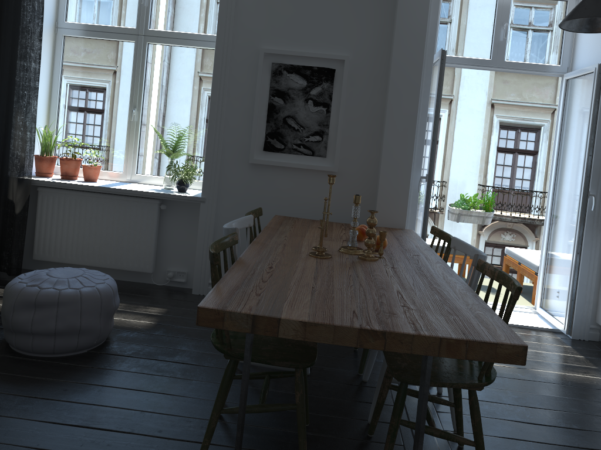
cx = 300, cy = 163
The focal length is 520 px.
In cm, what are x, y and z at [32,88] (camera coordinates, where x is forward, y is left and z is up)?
(397, 206, 58)

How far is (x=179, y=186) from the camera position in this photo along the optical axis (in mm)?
4189

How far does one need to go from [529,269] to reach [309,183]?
2.45 metres

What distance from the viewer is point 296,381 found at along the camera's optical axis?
1.99 meters

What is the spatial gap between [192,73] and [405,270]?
2.85 m

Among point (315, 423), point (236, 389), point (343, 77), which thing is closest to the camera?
point (315, 423)

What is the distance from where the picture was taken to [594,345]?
3.79 meters

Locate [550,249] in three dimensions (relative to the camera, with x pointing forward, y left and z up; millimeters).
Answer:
(13970, -6750, -2324)

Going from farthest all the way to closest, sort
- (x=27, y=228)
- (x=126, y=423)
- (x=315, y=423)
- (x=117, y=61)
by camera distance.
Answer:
(x=117, y=61) > (x=27, y=228) > (x=315, y=423) > (x=126, y=423)

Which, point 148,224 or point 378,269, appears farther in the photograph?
point 148,224

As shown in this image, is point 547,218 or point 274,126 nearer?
point 274,126

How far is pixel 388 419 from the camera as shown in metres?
2.44

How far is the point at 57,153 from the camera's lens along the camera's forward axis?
182 inches

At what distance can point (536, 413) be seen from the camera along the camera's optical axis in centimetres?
265

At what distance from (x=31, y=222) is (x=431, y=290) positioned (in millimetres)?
3495

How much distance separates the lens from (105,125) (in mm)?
4588

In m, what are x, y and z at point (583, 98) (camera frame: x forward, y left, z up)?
(14.16, -7.74, 1.78)

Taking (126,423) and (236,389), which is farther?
(236,389)

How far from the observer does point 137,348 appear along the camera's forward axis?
9.70 ft

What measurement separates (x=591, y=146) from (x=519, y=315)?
1.52 m

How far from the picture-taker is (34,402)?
2.28 metres

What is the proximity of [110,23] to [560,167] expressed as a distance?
13.4 meters

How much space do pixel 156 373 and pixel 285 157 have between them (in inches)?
73.4
